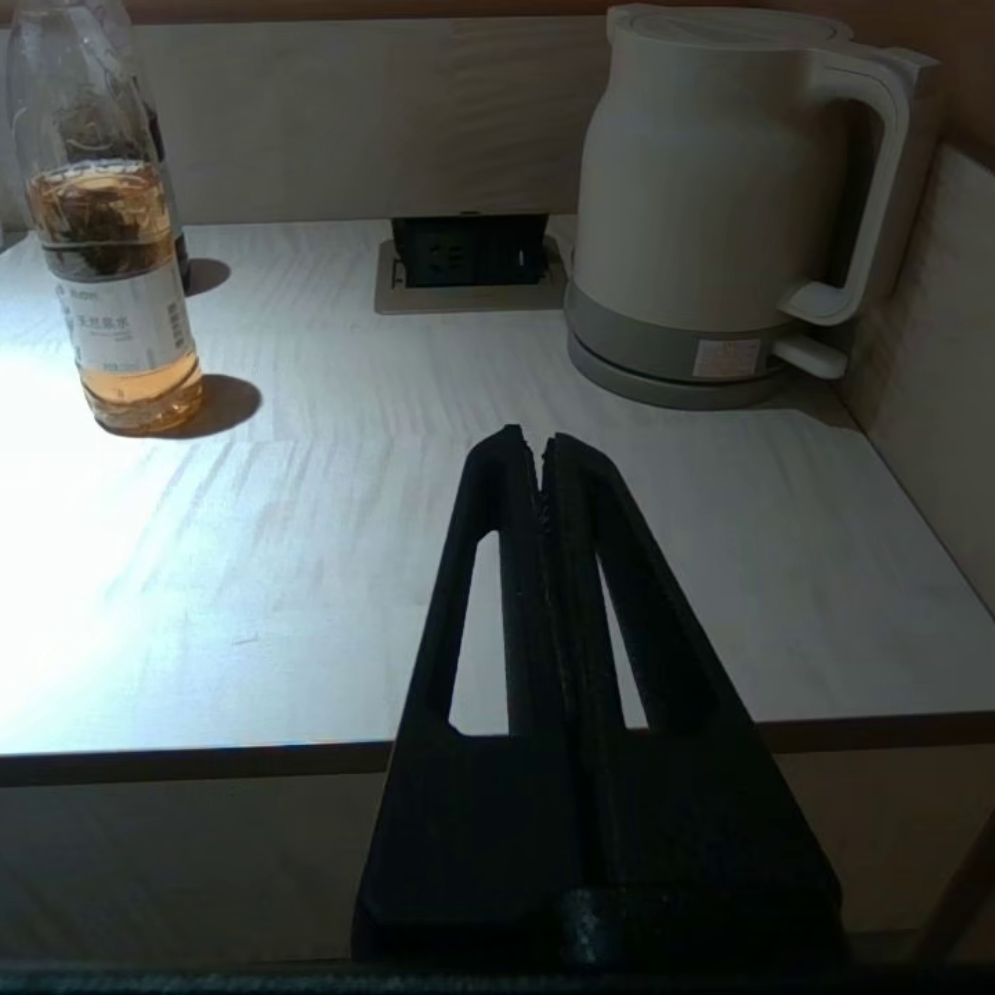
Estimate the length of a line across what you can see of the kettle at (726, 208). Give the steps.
True span ~ 16.7 cm
Opposite edges: (581, 181), (904, 241)
Span in pixels = sqrt((904 - 581)**2 + (241 - 181)**2) = 329 px
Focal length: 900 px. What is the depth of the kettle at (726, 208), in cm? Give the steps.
Distance from the camera = focal length * true span / span in pixels = 900 * 16.7 / 329 = 45.7 cm
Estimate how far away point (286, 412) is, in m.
0.51
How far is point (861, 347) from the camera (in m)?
0.47
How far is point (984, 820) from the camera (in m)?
0.37
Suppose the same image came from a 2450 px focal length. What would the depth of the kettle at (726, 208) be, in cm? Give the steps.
Distance from the camera = focal length * true span / span in pixels = 2450 * 16.7 / 329 = 124.4 cm
